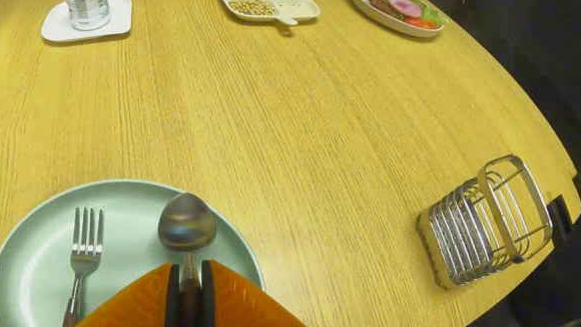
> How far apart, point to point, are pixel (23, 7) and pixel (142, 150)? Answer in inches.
17.3 in or so.
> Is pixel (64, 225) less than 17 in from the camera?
Yes
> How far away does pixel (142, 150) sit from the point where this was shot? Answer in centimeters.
It's about 27.3 cm away.
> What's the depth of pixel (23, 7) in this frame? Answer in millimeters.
That's 364 mm.
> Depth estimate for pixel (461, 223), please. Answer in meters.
Its depth is about 0.252 m.
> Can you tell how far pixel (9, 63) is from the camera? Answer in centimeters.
It's about 28.8 cm away.
